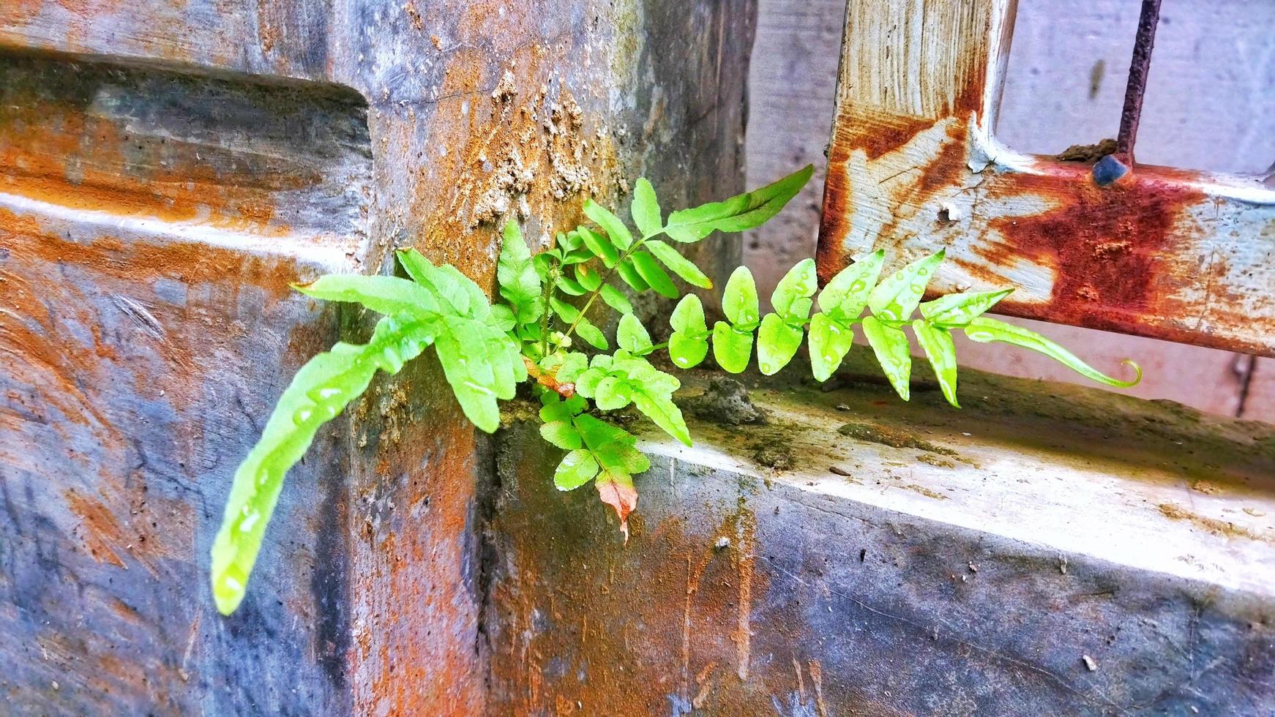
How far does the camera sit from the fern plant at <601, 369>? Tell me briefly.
About 33.3 centimeters.
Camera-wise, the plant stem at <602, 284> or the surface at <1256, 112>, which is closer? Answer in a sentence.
Pretty sure it's the plant stem at <602, 284>.
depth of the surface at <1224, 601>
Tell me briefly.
Somewhere near 29.4 centimeters.
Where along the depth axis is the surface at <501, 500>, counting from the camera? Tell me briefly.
37.8 centimeters from the camera.
